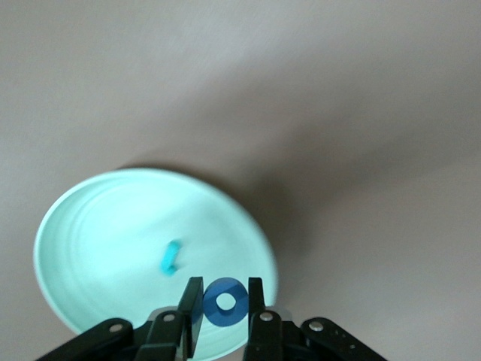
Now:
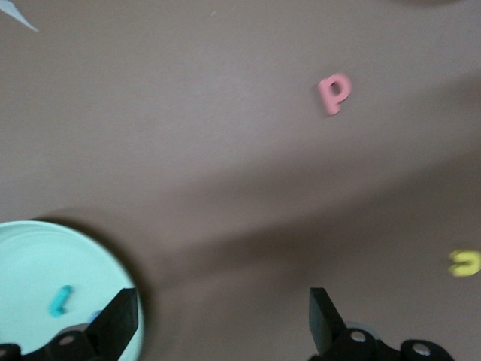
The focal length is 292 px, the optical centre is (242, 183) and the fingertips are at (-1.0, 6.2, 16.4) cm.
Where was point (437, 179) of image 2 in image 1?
out of view
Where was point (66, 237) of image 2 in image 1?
[161, 183]
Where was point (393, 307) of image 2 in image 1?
out of view
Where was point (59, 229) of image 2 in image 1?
[151, 176]
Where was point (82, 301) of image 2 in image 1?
[194, 252]
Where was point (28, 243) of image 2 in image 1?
[121, 198]
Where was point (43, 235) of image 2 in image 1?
[135, 186]
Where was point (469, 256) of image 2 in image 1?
out of view
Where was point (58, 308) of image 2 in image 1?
[171, 266]
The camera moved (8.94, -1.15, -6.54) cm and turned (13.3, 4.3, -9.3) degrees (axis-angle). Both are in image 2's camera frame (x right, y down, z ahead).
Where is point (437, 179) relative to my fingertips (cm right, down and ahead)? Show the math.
In image 1: out of view, so can't triangulate
Depth ≈ 27.7 cm
Right of the camera ≈ 18.7 cm
Down from the camera ≈ -0.4 cm
From the fingertips = (right, down, depth) − fingertips = (18.7, -0.4, 27.7) − (-1.0, 6.2, 16.4) = (19.7, -6.6, 11.3) cm
Between the fingers? no
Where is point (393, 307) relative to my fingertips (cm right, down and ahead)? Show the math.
In image 1: out of view, so can't triangulate
Depth ≈ 29.7 cm
Right of the camera ≈ 15.5 cm
Down from the camera ≈ 12.7 cm
From the fingertips = (right, down, depth) − fingertips = (15.5, 12.7, 29.7) − (-1.0, 6.2, 16.4) = (16.5, 6.5, 13.3) cm
Between the fingers? no
